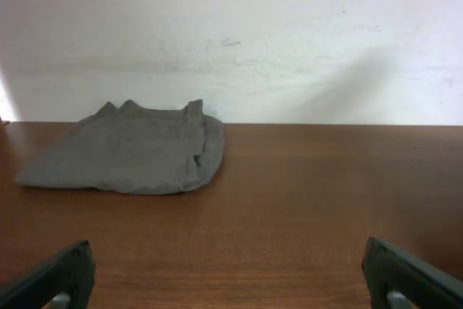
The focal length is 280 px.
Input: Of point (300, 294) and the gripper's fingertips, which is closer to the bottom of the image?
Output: Point (300, 294).
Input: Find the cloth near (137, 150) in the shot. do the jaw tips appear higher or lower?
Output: Lower.
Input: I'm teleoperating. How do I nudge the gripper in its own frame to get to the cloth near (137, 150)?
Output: 158 mm left / 128 mm down / 353 mm forward.
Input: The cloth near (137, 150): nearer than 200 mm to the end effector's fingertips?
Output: No.
